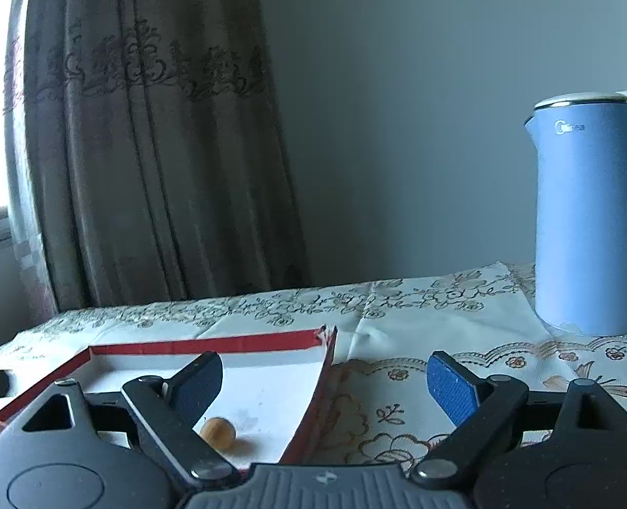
- Point <431, 417> — depth in cm?
- Roughly 25.3 cm from the viewpoint.
- Is point <515, 4> less than 140 cm away from where the picture was taken?
- yes
- Which has the larger distance to the camera, point <610, 261> or point <348, 142>?
- My answer is point <348, 142>.
